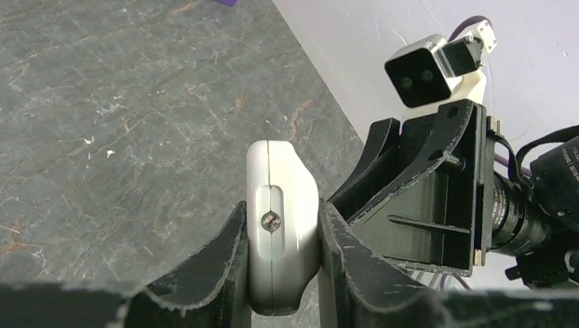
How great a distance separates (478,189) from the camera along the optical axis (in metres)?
0.232

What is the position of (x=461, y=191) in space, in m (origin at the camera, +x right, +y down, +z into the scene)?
(0.097, 0.016, 0.226)

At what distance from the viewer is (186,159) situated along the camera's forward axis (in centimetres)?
50.2

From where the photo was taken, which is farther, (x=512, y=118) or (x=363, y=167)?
(x=512, y=118)

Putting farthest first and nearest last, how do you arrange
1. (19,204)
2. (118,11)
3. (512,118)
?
(512,118), (118,11), (19,204)

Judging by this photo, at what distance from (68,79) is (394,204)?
0.397 metres

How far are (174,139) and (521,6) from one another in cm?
59.0

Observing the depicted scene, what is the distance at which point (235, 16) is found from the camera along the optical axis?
0.720 m

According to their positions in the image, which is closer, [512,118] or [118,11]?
[118,11]

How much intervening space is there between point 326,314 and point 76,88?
43.5 centimetres

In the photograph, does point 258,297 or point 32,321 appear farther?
point 258,297

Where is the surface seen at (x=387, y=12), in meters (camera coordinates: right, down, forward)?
(0.189, -0.291, 0.763)

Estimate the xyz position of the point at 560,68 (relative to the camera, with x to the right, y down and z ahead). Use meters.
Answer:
(0.441, -0.155, 0.640)

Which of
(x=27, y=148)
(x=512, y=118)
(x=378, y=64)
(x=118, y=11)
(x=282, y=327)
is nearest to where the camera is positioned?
(x=27, y=148)

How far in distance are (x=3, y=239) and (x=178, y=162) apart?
198 mm

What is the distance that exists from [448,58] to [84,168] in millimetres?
355

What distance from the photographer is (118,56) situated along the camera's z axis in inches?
19.81

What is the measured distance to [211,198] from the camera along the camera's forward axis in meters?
0.502

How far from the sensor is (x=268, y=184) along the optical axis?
0.109 meters

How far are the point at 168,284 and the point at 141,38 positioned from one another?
0.535 metres

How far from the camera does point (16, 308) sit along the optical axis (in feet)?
0.109

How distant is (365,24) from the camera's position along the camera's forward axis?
791 millimetres

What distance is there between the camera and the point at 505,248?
28.0 cm
